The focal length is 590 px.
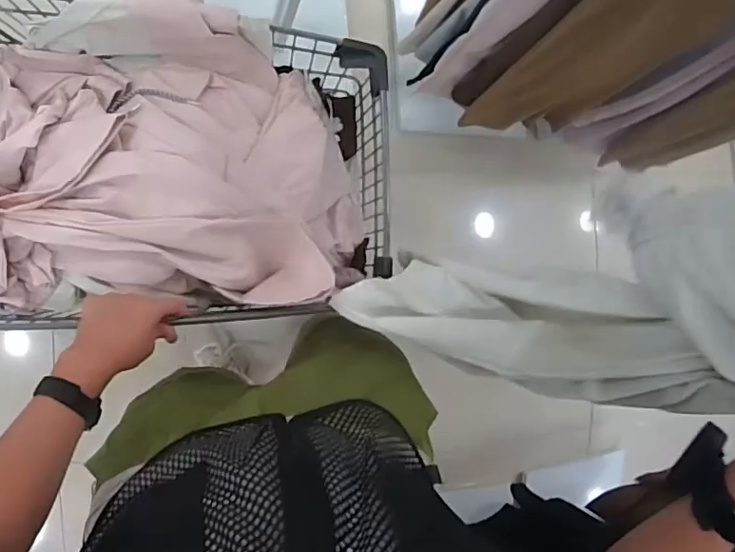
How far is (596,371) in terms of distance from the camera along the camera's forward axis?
60.6 cm

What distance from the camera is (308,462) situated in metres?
0.427

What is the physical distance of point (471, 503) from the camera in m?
1.619

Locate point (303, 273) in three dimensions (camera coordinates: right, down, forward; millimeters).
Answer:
(-79, -4, 725)

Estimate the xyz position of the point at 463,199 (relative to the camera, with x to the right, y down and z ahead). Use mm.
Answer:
(339, -254, 2022)

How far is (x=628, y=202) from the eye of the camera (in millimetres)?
565

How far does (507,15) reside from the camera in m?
0.924

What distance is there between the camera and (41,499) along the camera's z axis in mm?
440

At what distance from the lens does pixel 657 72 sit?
3.500ft

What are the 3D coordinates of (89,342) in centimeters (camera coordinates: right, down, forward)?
(-27.7, 7.5, 54.9)

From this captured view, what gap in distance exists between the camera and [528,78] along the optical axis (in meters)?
1.175

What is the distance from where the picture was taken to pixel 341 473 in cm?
42.4
